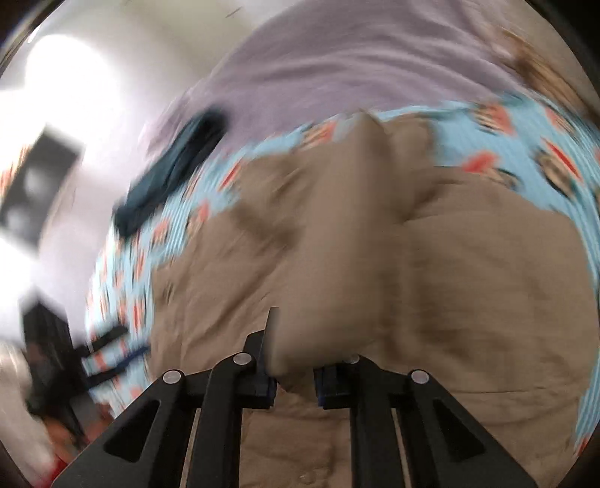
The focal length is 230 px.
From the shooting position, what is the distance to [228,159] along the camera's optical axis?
43.1 centimetres

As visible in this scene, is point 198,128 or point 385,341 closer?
point 385,341

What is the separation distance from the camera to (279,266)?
0.24 m

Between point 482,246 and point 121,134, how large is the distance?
2.01m

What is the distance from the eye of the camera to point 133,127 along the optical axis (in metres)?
1.27

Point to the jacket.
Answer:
(323, 300)

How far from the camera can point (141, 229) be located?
525mm

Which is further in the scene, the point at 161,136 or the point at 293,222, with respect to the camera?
the point at 161,136

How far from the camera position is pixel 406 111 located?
28.5 centimetres

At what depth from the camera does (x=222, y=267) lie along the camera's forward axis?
10.44 inches

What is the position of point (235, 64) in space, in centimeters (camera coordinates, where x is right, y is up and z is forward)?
(-19.6, 64.0, 55.4)

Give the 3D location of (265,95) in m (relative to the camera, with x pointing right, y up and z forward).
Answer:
(-0.071, 0.407, 0.481)

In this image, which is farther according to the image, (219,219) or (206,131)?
(206,131)

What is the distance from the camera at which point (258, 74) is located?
20.52 inches

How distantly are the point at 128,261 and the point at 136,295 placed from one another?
5.67 inches

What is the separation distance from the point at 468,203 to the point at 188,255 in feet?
1.16

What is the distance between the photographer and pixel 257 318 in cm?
22.1

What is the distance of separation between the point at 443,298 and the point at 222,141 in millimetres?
539
